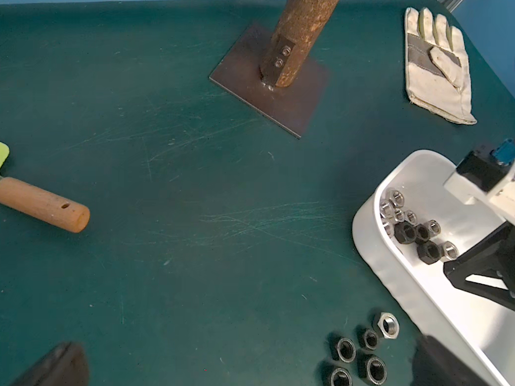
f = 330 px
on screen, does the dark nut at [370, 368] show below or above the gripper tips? below
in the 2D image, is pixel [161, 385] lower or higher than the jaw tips lower
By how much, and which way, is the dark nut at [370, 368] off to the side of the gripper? 4.7 in right
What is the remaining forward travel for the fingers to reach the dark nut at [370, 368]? 5.5 in
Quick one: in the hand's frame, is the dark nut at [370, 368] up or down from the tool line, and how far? 9.2 in down
